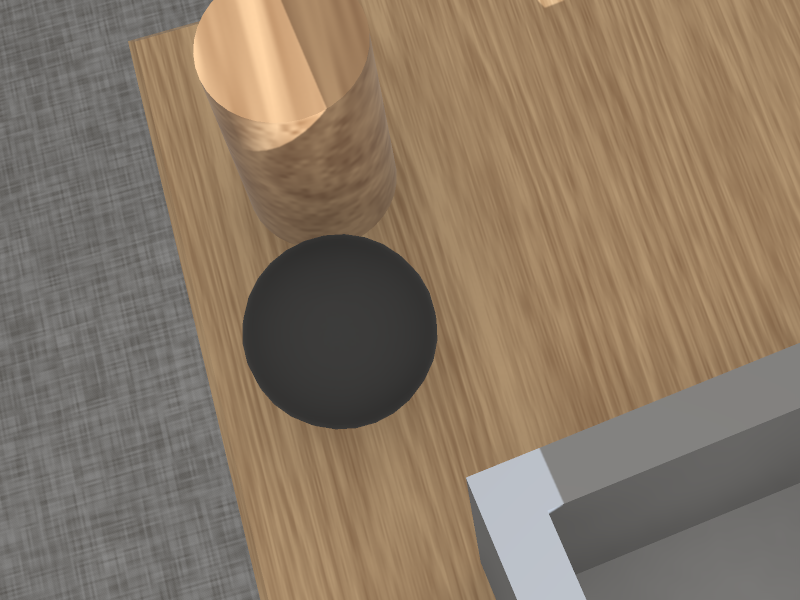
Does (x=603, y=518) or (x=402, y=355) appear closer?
(x=603, y=518)

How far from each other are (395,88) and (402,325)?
0.084 meters

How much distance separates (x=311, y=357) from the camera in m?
0.323

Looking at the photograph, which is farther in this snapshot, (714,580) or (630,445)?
(714,580)

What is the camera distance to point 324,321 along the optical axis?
32.2 cm

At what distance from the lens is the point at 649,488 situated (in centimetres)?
28.6

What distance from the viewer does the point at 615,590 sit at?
1.102 ft

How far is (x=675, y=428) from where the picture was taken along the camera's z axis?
0.274 m

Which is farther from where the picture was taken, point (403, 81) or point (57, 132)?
point (57, 132)

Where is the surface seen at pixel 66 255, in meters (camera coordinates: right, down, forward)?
(-0.271, -0.036, 1.266)

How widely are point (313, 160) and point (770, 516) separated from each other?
0.125 metres

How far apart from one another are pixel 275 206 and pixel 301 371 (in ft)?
0.158

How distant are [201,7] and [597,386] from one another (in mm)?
1043

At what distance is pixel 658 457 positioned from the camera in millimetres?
272

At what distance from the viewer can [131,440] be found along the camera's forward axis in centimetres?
120.5

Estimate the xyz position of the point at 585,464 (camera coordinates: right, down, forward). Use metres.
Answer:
(0.032, 0.029, 0.273)

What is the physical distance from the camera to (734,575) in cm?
33.5
